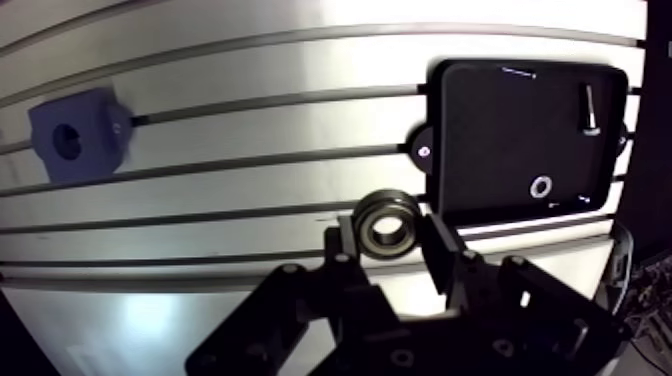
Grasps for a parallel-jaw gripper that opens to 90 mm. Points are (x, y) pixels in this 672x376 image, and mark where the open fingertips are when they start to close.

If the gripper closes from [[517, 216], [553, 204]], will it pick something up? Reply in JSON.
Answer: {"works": false, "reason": "too_narrow"}

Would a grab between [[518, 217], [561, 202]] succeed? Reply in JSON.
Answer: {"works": false, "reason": "too_narrow"}

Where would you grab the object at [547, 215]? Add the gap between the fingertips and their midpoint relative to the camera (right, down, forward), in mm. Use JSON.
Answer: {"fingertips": [[516, 231], [524, 191]], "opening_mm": 45, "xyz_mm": [195, 20, 340]}

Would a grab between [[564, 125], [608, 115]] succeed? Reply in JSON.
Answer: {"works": true}

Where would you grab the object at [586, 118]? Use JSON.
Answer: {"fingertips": [[574, 110], [597, 106]]}

